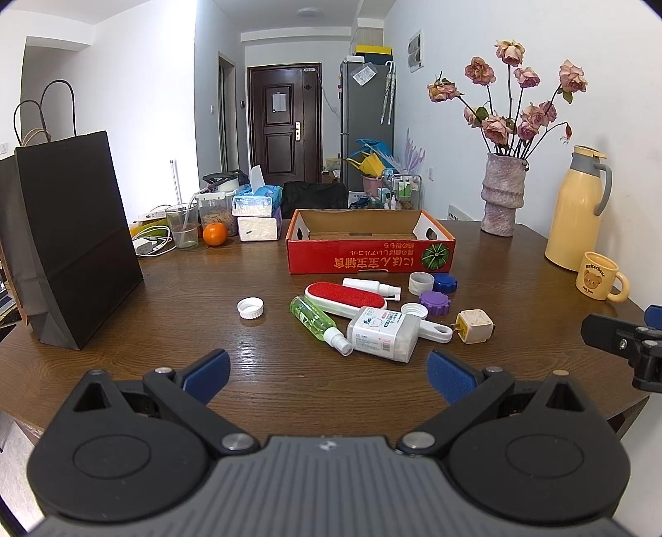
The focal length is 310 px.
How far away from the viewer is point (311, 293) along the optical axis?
1.575ft

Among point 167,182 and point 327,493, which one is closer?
point 327,493

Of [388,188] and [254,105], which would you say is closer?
[388,188]

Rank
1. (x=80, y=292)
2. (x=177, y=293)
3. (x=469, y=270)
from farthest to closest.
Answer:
(x=469, y=270) → (x=177, y=293) → (x=80, y=292)

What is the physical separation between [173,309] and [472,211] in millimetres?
1508

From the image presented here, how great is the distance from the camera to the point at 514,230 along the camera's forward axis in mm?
875

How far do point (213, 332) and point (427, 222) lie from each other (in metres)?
0.547

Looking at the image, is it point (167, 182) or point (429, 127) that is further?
point (167, 182)

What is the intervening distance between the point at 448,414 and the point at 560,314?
548mm

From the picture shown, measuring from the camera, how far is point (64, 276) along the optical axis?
344 millimetres

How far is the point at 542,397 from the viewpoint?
0.224ft

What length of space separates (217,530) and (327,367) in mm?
347

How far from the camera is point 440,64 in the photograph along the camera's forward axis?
161.6 cm

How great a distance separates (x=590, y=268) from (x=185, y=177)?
311.8 centimetres

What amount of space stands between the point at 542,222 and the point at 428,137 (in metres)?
1.425

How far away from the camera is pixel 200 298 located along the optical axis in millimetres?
518

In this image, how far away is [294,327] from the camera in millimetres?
445

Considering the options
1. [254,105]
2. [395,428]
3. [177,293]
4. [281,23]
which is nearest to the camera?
[395,428]

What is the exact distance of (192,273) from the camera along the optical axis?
0.606 m

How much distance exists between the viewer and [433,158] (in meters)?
2.013

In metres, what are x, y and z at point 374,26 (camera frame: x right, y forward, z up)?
(0.564, 2.912, 3.121)

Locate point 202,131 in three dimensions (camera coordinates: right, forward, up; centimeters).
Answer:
(-129.4, 272.9, 147.8)

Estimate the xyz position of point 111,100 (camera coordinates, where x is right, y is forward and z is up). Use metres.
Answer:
(-2.266, 2.219, 1.815)
